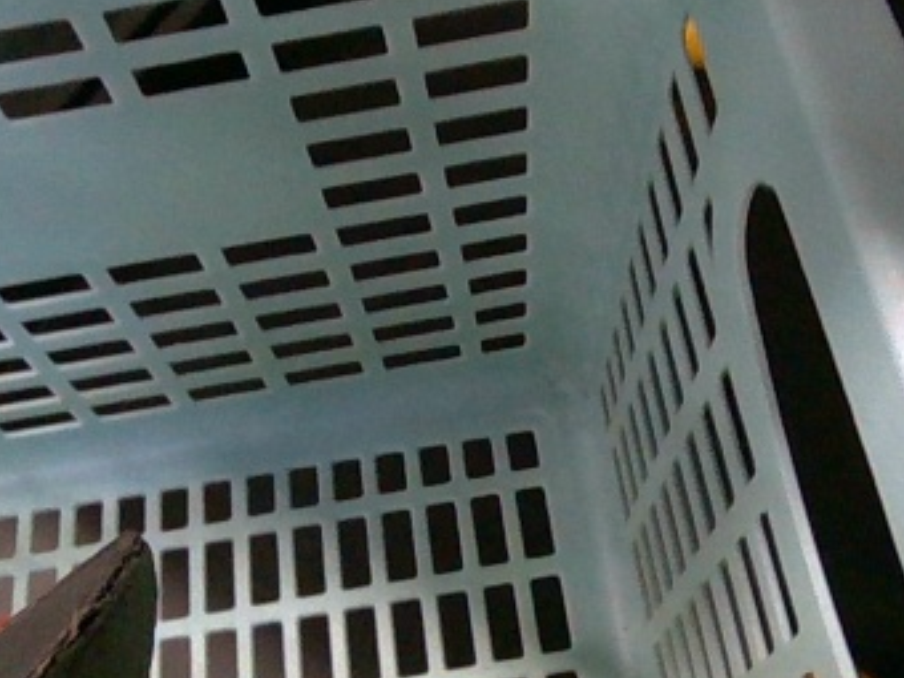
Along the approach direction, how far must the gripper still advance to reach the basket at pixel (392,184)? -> 17.5 cm forward.
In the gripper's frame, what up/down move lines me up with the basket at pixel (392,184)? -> The gripper should go 3.0 cm down.
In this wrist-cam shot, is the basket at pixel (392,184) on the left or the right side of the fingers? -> My answer: left.
